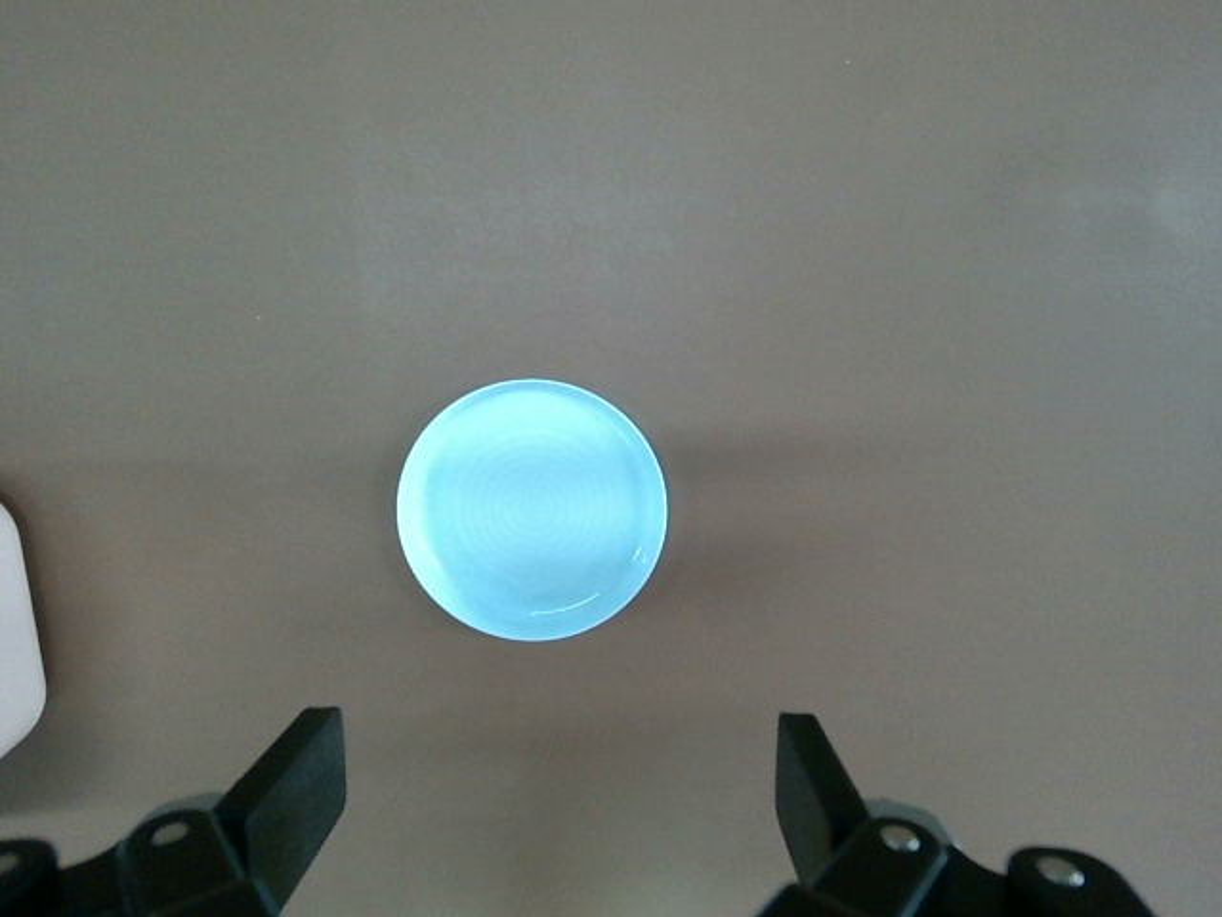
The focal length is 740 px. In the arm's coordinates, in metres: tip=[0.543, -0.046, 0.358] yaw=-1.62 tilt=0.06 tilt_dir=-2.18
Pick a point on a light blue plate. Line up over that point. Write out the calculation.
Light blue plate: at (531, 488)
Spot straight below the gripper: (570, 472)
Offset right in the picture ≈ -0.028 m
Offset up in the picture ≈ -0.009 m
Picture right, in the arm's axes = (cos(yaw), sin(yaw)) = (cos(-1.62), sin(-1.62)) = (-0.049, -0.999)
Picture up, in the arm's axes = (-sin(yaw), cos(yaw)) = (0.999, -0.049)
Move = offset right × picture right + offset up × picture up = -0.028 × (-0.049, -0.999) + (-0.009) × (0.999, -0.049) = (-0.008, 0.028) m
Target = tip + move = (0.543, -0.046) + (-0.008, 0.028) = (0.535, -0.018) m
Length of the move = √((-0.008)² + 0.028²) = 0.029 m
Already lined up (within 0.02 m)? 0.029 ≥ 0.02, so no
